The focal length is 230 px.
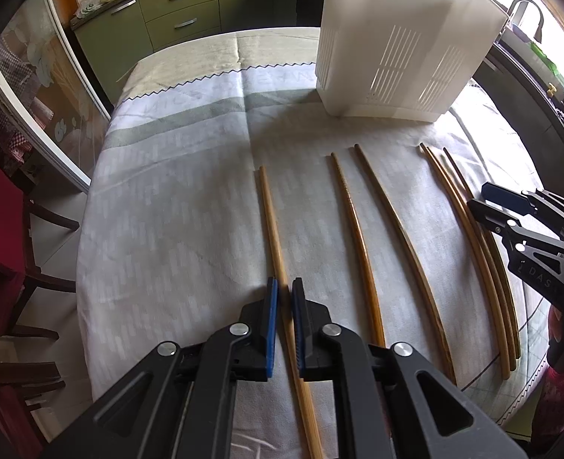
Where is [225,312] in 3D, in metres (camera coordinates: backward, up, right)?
(-0.125, -0.048, -0.033)

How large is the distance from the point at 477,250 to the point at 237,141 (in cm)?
21.6

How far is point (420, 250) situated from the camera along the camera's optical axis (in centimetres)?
14.1

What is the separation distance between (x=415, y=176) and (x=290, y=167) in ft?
0.339

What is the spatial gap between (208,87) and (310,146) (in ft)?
0.416

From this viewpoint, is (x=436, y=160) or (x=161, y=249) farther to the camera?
(x=436, y=160)

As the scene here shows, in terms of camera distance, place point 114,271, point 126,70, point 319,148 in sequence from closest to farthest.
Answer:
point 114,271
point 319,148
point 126,70

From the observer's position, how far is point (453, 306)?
0.127 m

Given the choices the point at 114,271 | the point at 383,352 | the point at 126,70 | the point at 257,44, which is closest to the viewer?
the point at 383,352

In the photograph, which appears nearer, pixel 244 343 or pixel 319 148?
pixel 244 343

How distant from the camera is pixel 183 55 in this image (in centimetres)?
22.0

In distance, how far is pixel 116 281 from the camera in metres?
0.126

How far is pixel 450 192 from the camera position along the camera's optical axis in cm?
15.7

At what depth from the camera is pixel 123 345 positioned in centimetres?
11.1

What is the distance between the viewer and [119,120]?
17.2 centimetres

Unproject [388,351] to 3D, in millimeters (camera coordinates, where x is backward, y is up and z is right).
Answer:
(-69, -44, 39)

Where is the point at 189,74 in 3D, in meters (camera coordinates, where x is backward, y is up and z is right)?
(-0.202, 0.175, -0.104)

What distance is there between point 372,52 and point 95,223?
0.241 metres

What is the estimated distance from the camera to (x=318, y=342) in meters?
0.078

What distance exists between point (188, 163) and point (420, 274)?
18.3 centimetres

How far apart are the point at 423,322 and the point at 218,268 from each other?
0.455 feet

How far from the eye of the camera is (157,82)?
0.649 ft
